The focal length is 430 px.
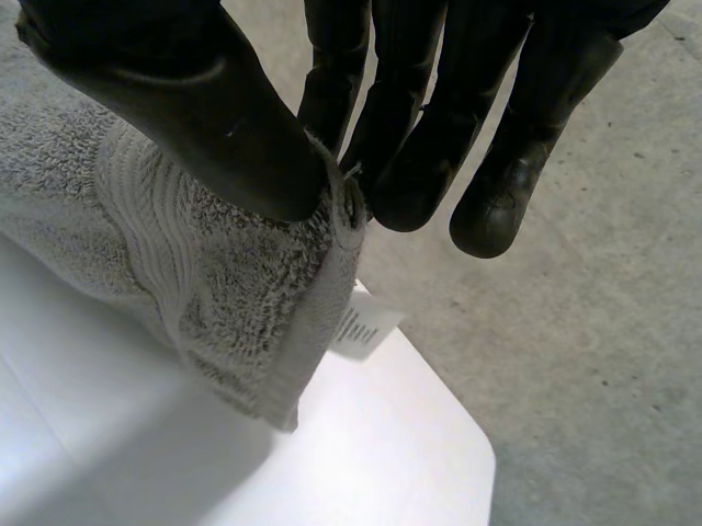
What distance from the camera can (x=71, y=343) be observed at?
13.21 inches

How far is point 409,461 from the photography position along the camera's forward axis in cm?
54.6

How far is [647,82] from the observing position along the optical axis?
1.862 feet

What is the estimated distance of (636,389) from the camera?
64.9 cm

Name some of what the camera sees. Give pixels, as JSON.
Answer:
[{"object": "small white label", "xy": [361, 328]}]

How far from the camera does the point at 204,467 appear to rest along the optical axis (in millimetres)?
348

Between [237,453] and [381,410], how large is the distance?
0.806ft

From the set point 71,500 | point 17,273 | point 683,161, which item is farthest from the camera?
point 683,161

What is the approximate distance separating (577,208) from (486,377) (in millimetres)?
310

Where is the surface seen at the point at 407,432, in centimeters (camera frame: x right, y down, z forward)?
(8.2, 23.5, 58.6)

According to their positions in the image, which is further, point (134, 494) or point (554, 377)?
point (554, 377)

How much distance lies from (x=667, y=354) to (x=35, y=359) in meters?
0.76

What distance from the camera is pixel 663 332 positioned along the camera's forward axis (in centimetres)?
62.0

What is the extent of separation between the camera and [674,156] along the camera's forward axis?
573 mm

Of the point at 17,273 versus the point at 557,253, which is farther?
the point at 557,253

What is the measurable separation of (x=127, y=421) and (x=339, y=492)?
221 millimetres

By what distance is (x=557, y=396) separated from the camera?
2.276 ft

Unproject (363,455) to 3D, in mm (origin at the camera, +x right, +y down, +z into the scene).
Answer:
(19, 224, 491)
